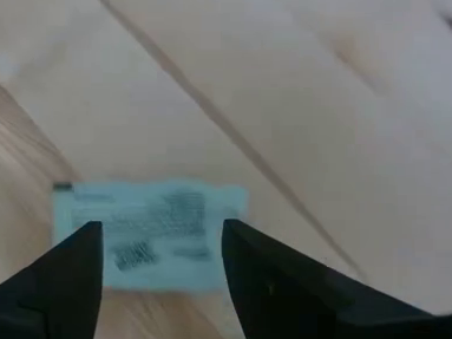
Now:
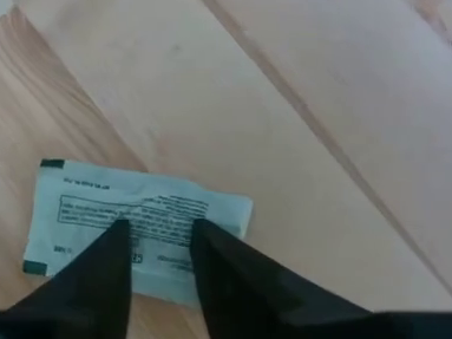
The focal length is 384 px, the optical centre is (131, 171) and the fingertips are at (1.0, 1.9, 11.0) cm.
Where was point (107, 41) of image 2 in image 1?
[64, 92]
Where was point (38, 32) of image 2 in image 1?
[2, 86]
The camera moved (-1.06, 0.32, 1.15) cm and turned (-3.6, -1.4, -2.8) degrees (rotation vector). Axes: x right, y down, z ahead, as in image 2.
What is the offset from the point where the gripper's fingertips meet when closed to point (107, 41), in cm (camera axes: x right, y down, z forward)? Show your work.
Same point in image 1: (64, 92)
Lens distortion: small
With the camera's turn undone = (64, 92) rotated by (3.6, 1.4, 2.8) degrees = (77, 64)
Shift in x = 77 − 107 = -30 px
Pixels from centre = 77 − 131 = -54 px
Depth = (focal length × move right − pixels from centre × move ahead) / shift = (384 × (-1.06) − (-54) × 1.15) / (-30) = (-407.04 − (-62.1)) / (-30) = -344.94 / (-30) = 11.5 cm
Right of the camera = (x − centre x) × depth / focal length = (107 − 131) × 11.5 / 384 = -0.7 cm
Down from the camera = (y − centre y) × depth / focal length = (41 − 171) × 11.5 / 384 = -3.9 cm
From the fingertips = (right, down, depth) − fingertips = (-0.7, -3.9, 11.5) − (1.0, 1.9, 11.0) = (-1.7, -5.8, 0.5) cm
Between the fingers? no
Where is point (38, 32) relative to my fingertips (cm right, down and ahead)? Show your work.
Same point in image 1: (2, 86)
Lens distortion: small
With the camera's turn undone = (2, 86) rotated by (3.6, 1.4, 2.8) degrees = (15, 55)
Shift in x = 15 − 38 = -23 px
Pixels from centre = 15 − 131 = -116 px
Depth = (focal length × move right − pixels from centre × move ahead) / shift = (384 × (-1.06) − (-116) × 1.15) / (-23) = (-407.04 − (-133.4)) / (-23) = -273.64 / (-23) = 11.9 cm
Right of the camera = (x − centre x) × depth / focal length = (38 − 131) × 11.9 / 384 = -2.9 cm
Down from the camera = (y − centre y) × depth / focal length = (32 − 171) × 11.9 / 384 = -4.3 cm
From the fingertips = (right, down, depth) − fingertips = (-2.9, -4.3, 11.9) − (1.0, 1.9, 11.0) = (-3.9, -6.2, 0.9) cm
Between the fingers? no
